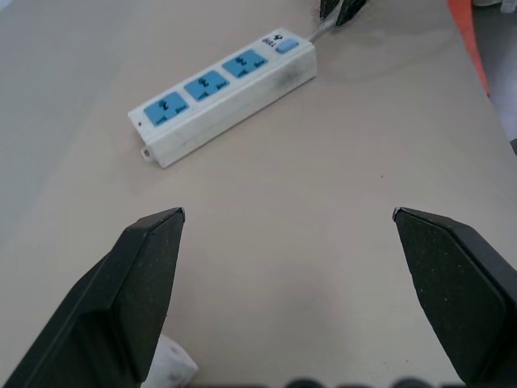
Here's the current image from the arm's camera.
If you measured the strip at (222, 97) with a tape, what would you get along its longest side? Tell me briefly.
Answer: Roughly 171mm.
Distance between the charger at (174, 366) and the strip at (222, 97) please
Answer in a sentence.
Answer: I get 199mm.
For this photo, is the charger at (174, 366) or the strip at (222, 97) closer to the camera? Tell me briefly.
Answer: Should be the charger.
